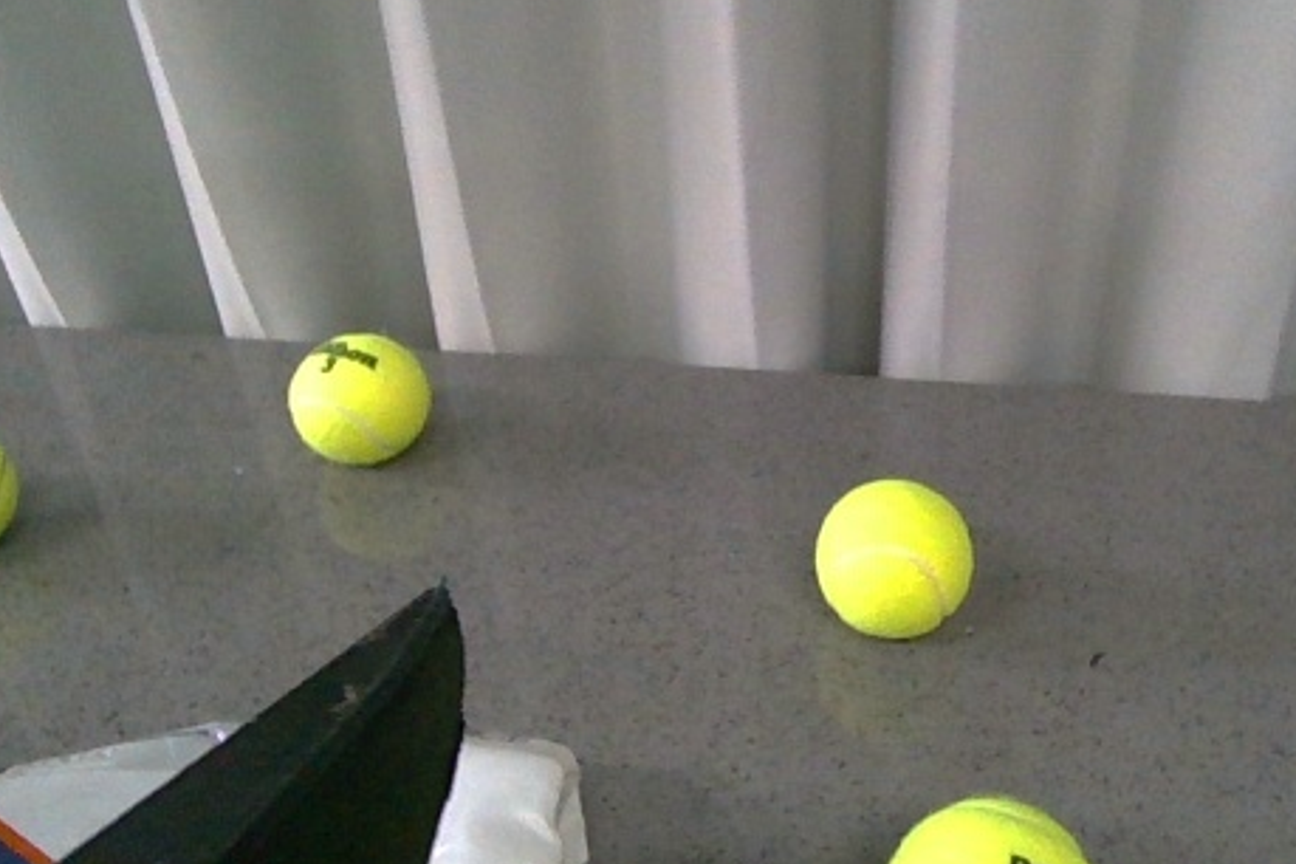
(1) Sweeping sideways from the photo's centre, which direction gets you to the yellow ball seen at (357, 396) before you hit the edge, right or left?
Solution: left
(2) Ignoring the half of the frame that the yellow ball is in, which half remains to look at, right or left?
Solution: right
